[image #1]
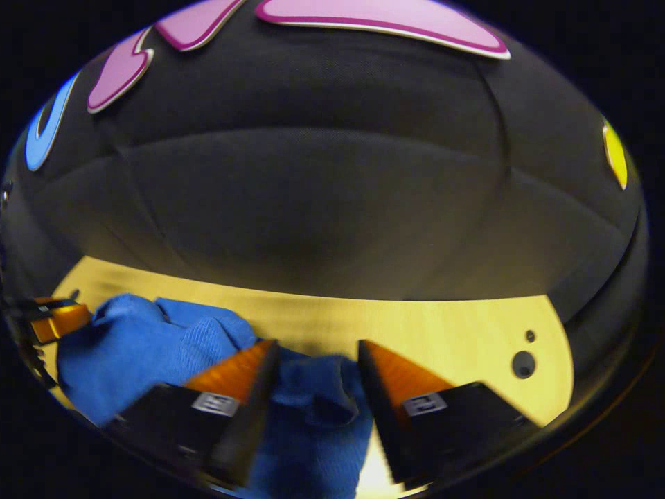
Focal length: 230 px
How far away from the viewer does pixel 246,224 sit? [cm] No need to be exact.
17cm.

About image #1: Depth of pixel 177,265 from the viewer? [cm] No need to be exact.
25cm.

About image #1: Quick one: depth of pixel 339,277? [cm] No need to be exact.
23cm.

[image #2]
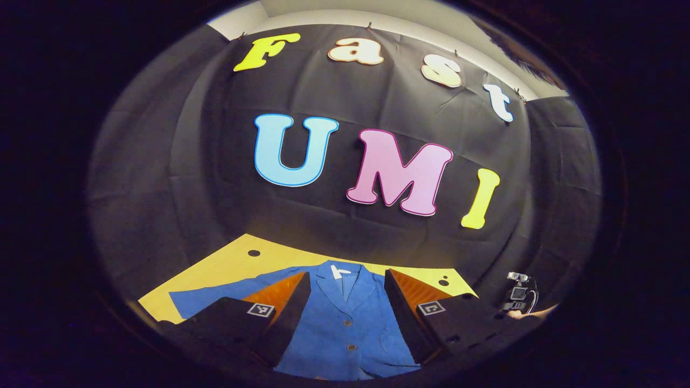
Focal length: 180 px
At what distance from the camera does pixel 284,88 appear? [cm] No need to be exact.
43cm.

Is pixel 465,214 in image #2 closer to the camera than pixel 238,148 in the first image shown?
No.

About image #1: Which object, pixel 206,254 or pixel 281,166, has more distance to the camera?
Pixel 206,254.

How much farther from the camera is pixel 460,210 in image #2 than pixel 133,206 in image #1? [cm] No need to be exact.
37cm.

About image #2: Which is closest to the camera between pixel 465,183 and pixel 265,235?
Pixel 465,183.

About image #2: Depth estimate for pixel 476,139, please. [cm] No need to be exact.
44cm.

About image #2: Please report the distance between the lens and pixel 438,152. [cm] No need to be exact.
47cm.

